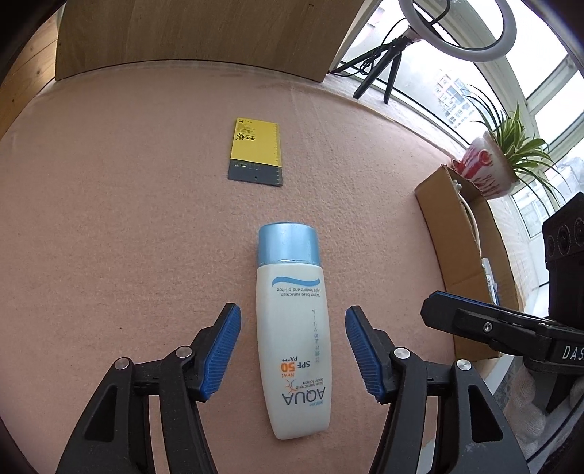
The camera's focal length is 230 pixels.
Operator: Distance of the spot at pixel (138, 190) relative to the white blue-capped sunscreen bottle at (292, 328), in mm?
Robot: 151 millimetres
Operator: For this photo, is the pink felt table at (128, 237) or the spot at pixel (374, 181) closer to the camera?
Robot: the pink felt table at (128, 237)
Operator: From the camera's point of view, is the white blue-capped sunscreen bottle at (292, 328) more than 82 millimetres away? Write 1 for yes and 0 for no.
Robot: 1
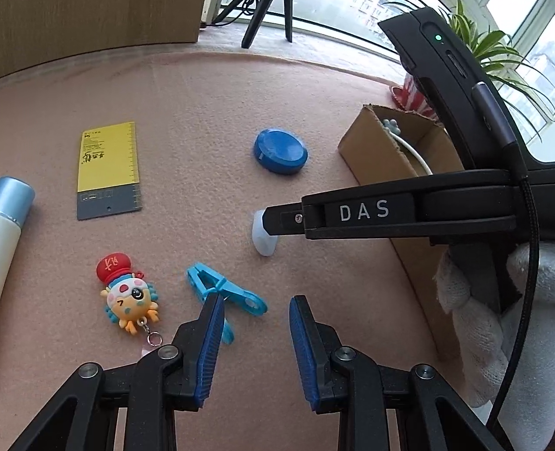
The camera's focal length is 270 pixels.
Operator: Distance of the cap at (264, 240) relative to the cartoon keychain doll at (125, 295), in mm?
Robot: 96 millimetres
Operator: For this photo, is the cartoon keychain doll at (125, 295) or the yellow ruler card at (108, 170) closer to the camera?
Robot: the cartoon keychain doll
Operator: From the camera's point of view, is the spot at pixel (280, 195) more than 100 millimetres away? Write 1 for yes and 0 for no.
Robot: 1
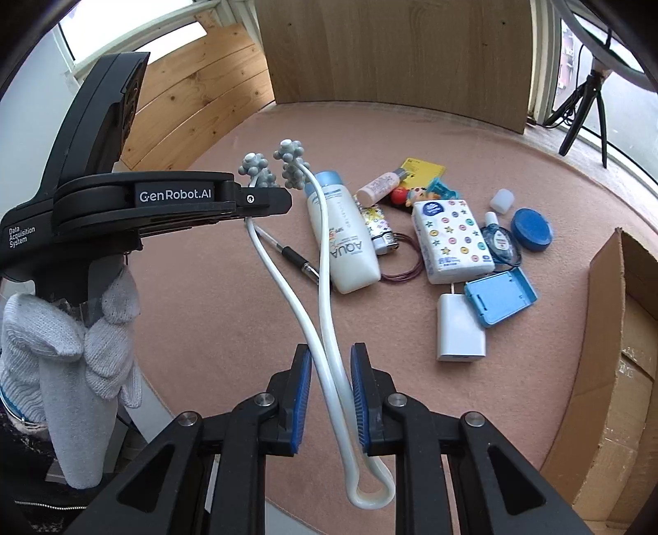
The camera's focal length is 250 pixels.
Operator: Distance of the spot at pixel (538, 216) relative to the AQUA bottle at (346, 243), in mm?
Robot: 207 millimetres
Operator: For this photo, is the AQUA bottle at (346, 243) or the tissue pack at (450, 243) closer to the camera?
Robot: the tissue pack
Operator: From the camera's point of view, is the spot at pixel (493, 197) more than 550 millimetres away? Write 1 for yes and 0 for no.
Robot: 0
